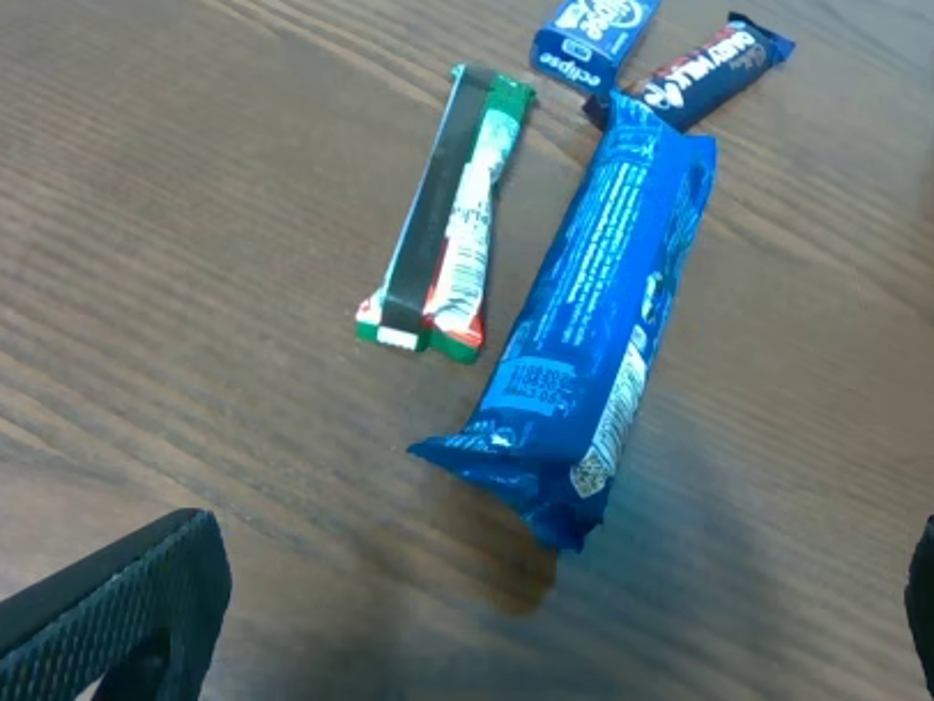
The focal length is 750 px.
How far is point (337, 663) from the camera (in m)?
0.18
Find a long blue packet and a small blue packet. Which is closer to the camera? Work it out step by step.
Long blue packet: at (534, 449), depth ≈ 18.8 cm
Small blue packet: at (590, 35), depth ≈ 33.3 cm
Compare the depths: 18.8 < 33.3
Closer to the camera: long blue packet
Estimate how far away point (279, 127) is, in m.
0.28
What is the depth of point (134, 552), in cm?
7.9
